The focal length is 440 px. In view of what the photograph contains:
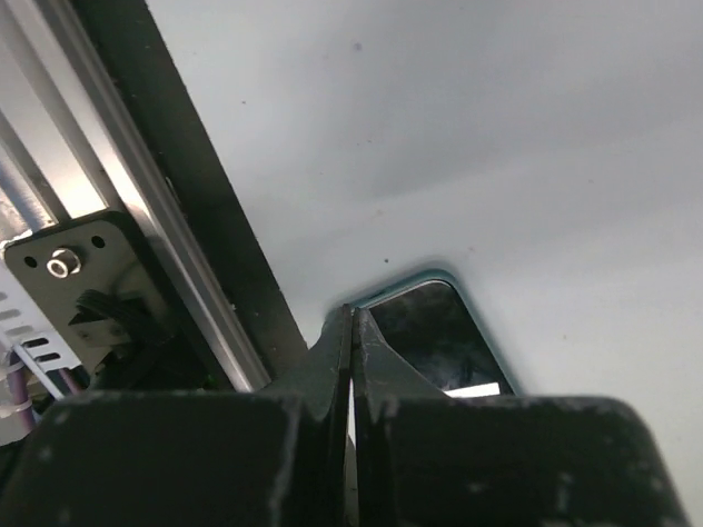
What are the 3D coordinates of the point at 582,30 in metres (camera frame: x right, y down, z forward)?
(0.078, -0.078, 0.144)

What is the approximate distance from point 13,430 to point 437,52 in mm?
323

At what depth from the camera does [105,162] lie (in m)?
0.185

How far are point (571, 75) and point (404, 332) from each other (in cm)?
12.5

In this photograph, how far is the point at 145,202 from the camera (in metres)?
0.194

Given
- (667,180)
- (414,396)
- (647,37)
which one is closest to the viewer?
(414,396)

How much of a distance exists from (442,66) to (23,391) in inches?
11.58

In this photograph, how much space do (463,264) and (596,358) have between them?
85mm

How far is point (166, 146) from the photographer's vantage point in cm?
18.7

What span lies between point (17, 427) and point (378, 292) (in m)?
0.246

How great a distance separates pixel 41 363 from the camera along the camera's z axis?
0.831ft

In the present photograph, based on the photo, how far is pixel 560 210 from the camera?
0.175 metres

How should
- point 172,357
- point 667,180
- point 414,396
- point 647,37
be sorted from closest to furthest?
point 414,396, point 647,37, point 667,180, point 172,357

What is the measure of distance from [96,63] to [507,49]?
0.511ft

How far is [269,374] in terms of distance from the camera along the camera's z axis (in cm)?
25.8

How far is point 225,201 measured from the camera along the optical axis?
199mm

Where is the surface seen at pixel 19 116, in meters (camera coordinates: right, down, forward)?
(-0.136, -0.061, 0.179)

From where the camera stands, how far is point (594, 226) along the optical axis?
0.177 metres

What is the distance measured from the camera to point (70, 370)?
0.257 metres

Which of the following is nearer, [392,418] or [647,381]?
[392,418]

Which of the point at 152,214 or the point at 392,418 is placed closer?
the point at 392,418

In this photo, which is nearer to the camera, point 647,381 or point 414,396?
point 414,396

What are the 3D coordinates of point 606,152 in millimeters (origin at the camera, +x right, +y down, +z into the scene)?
(97, -42, 162)
